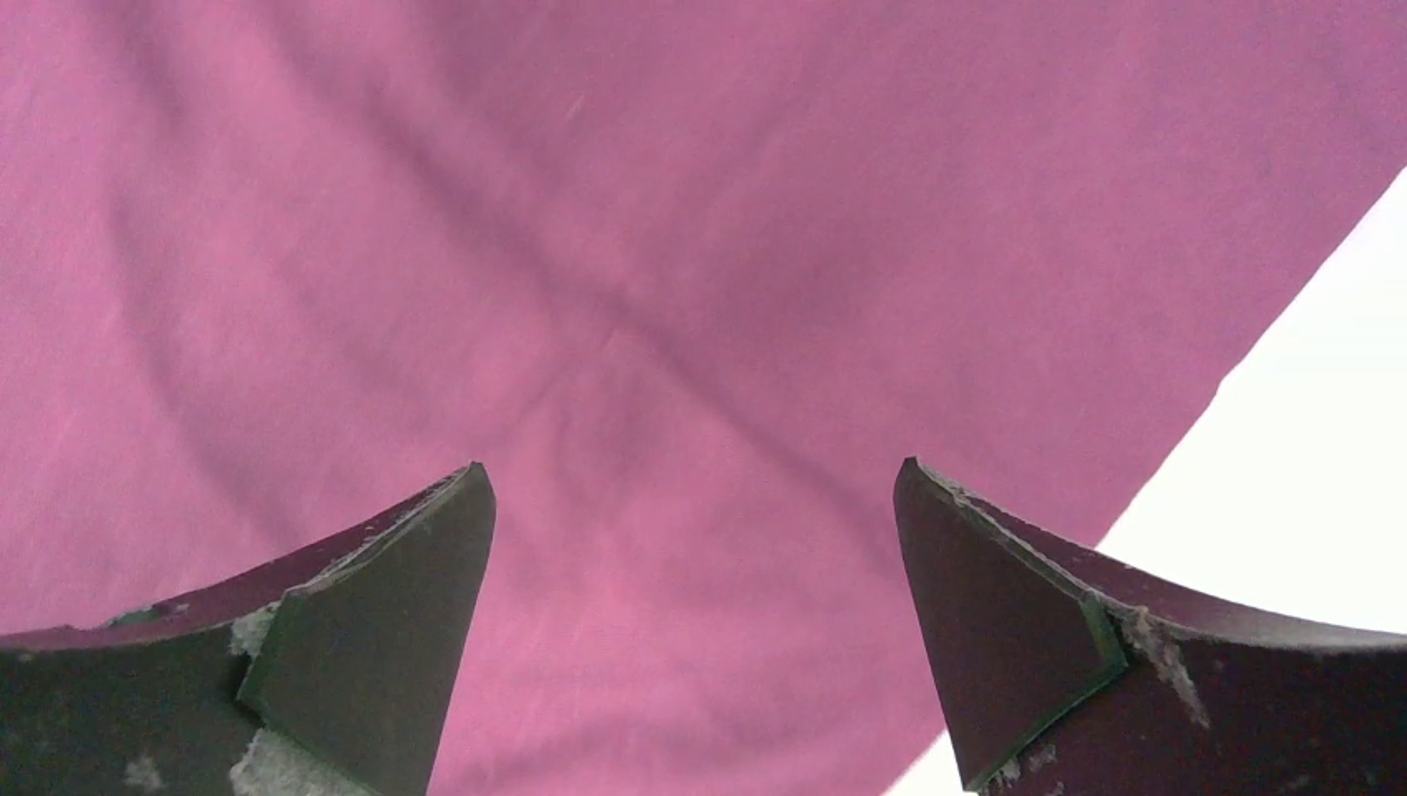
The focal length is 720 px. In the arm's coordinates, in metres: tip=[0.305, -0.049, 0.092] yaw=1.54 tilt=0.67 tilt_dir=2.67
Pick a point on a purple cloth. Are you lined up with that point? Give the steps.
Purple cloth: at (681, 256)
Spot straight below the gripper: (610, 382)
Error right in the picture ≈ 0.023 m
Error up in the picture ≈ 0.038 m
Picture right, in the arm's axes = (cos(yaw), sin(yaw)) = (cos(1.54), sin(1.54)) = (0.031, 1.000)
Picture up, in the arm's axes = (-sin(yaw), cos(yaw)) = (-1.000, 0.031)
Move = error right * picture right + error up * picture up = 0.023 * (0.031, 1.000) + 0.038 * (-1.000, 0.031) = (-0.037, 0.024) m
Target = tip + move = (0.305, -0.049) + (-0.037, 0.024) = (0.268, -0.025) m
Distance to move = sqrt((-0.037)^2 + 0.024^2) = 0.044 m
Lined up (within 0.02 m)? 0.044 >= 0.02, so no
